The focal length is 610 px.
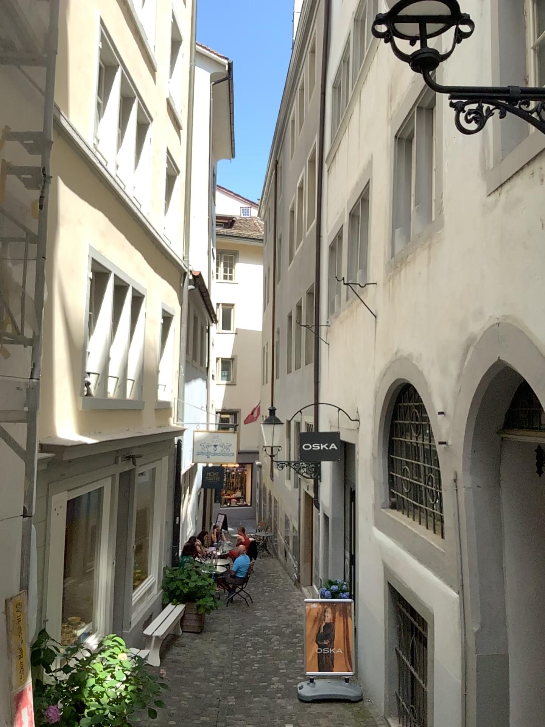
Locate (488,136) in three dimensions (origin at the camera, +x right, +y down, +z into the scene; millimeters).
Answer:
(1446, -1516, 4102)

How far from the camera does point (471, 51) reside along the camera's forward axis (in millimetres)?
4512

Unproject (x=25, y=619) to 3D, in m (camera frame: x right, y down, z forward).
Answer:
(-1.31, 1.36, 3.20)

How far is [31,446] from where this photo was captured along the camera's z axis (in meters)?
3.24

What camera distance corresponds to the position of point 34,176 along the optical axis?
9.56ft

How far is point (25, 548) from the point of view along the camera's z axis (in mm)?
3189

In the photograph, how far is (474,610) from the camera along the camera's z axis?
4.52m

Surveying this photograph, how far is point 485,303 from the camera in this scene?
13.5 feet

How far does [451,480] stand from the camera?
4.70m

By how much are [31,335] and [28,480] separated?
2.51 ft

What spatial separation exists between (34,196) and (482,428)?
3.34 m

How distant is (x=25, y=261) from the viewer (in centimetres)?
300

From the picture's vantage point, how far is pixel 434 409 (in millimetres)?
4941

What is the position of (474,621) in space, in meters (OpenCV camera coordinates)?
(1.49, 1.93, 4.52)

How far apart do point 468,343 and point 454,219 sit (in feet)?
3.37
